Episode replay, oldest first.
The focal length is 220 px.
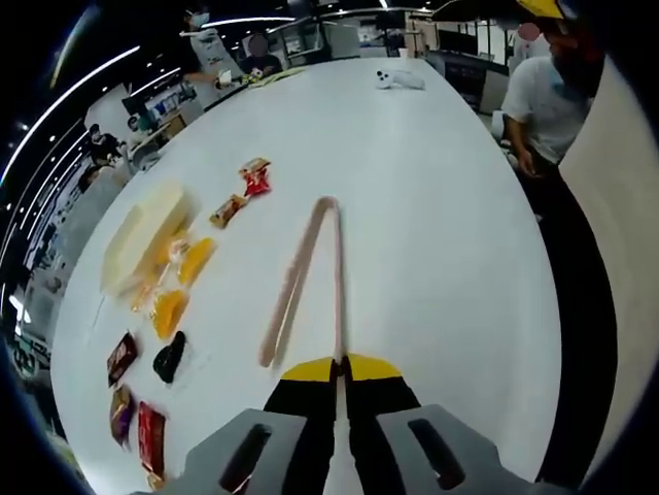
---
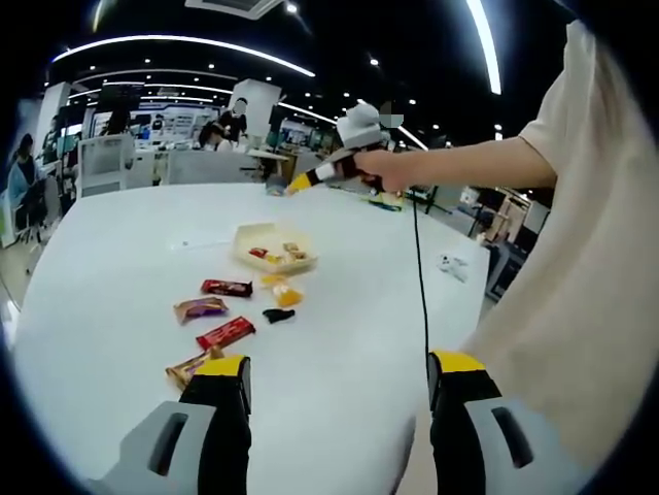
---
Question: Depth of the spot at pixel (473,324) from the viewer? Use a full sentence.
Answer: The distance between the lens and the spot at pixel (473,324) is 474 millimetres.

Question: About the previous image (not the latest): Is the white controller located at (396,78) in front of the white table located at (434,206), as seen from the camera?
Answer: No.

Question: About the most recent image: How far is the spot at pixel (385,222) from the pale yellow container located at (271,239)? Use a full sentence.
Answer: Measured in 3D, the distance from the spot at pixel (385,222) to the pale yellow container located at (271,239) is 703 millimetres.

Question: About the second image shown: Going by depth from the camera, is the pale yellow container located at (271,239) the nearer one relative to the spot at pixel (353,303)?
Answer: No.

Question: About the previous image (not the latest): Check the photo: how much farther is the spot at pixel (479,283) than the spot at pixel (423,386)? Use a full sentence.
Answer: How much farther the spot at pixel (479,283) is than the spot at pixel (423,386) from the camera: 27 millimetres.

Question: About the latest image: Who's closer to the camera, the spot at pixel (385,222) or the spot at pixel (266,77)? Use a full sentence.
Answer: Between the spot at pixel (385,222) and the spot at pixel (266,77), the one that comes first in depth is the spot at pixel (385,222).

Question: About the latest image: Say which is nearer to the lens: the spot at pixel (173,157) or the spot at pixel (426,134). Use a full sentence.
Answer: Comparing the spot at pixel (173,157) and the spot at pixel (426,134), the smaller distance from the camera belongs to the spot at pixel (173,157).

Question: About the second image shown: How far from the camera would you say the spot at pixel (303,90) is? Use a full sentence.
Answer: Measured from the camera, the spot at pixel (303,90) is 4369 millimetres away.

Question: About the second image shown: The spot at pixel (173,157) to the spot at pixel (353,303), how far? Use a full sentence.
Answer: Going straight from the spot at pixel (173,157) to the spot at pixel (353,303) covers 1089 millimetres.

